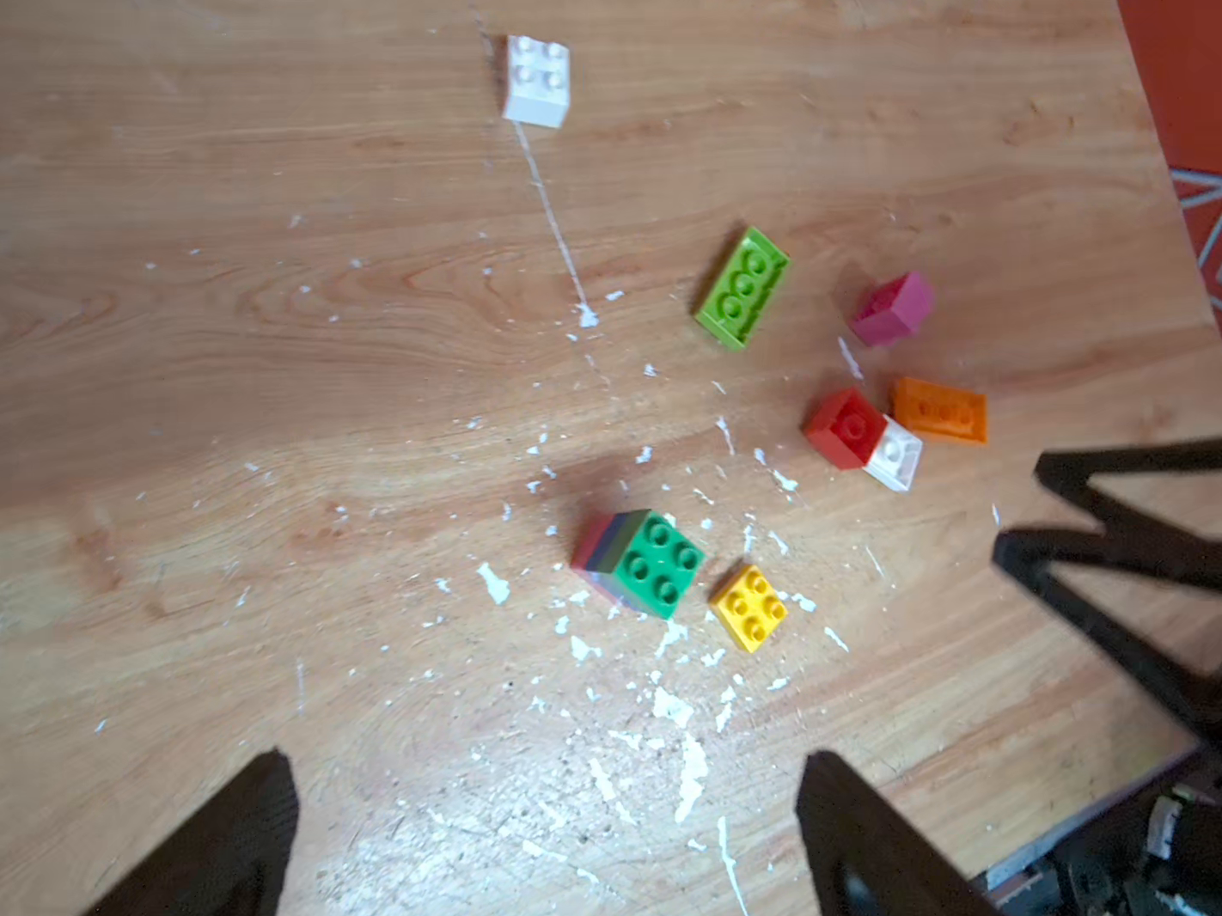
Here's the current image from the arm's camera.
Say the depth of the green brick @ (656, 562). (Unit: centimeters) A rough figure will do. 24
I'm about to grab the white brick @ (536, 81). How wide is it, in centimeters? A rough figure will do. 3
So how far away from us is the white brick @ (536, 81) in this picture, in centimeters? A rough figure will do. 30
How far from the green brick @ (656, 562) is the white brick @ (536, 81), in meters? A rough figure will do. 0.24
